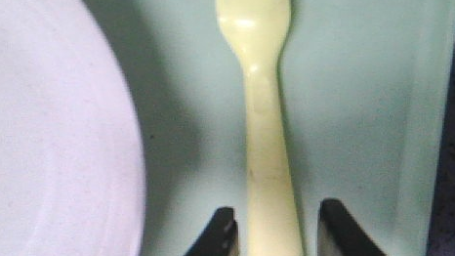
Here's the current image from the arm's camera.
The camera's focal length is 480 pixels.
From the tips of the fingers, how far forward along the approach axis is the plate near (56, 163)? [m] Round it. Leave out the unit. Answer: 0.06
How far does the plate near (56, 163) sit to either side of the jaws? [m] Round it. Answer: 0.08 left
